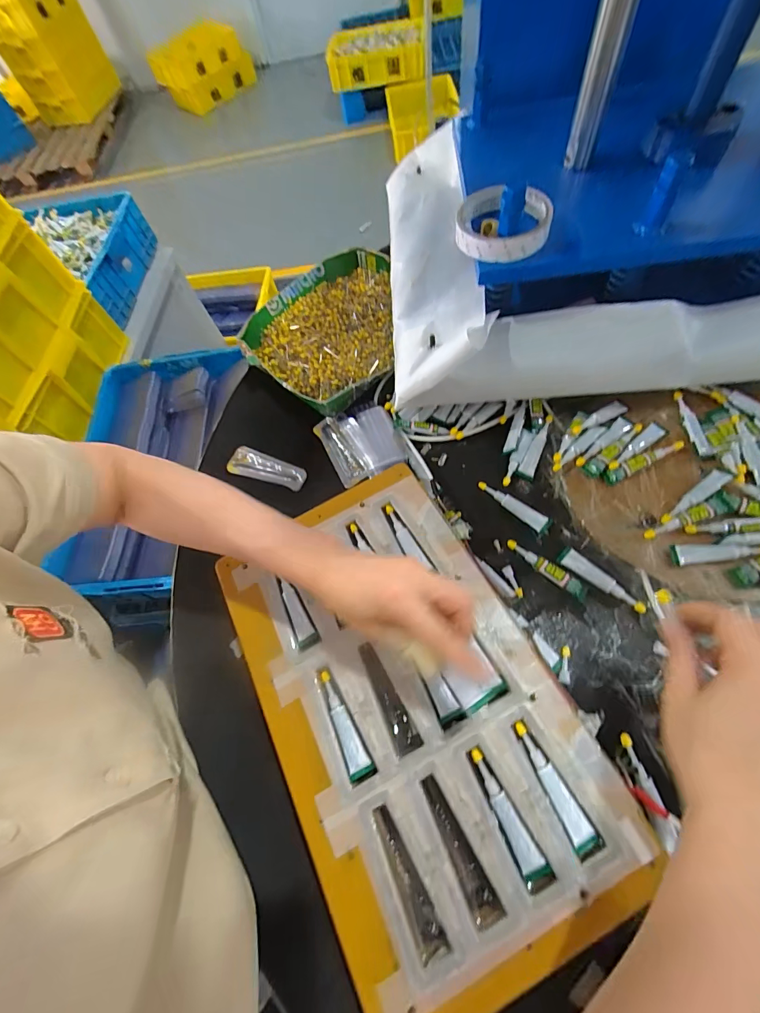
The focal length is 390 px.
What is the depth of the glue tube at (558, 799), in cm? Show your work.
Endpoints: (512, 725), (595, 854)
Actual span ≈ 11.5 cm
Span in the image = √((595 - 512)² + (854 - 725)²) = 153 px
Distance = focal length · actual span / span in the image = 390 · 11.5 / 153 = 29.3 cm
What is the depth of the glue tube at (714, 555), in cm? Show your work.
Endpoints: (670, 557), (759, 548)
Actual span ≈ 8.7 cm
Span in the image = √((759 - 670)² + (557 - 548)²) = 89 px
Distance = focal length · actual span / span in the image = 390 · 8.7 / 89 = 38.1 cm
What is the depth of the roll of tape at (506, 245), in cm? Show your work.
Endpoints: (455, 223), (551, 223)
Actual span ≈ 9.4 cm
Span in the image = 551 - 455 = 96 px
Distance = focal length · actual span / span in the image = 390 · 9.4 / 96 = 38.2 cm
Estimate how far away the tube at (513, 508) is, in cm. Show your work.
Endpoints: (479, 482), (547, 531)
Actual span ≈ 9.1 cm
Span in the image = √((547 - 479)² + (531 - 482)²) = 84 px
Distance = focal length · actual span / span in the image = 390 · 9.1 / 84 = 42.2 cm
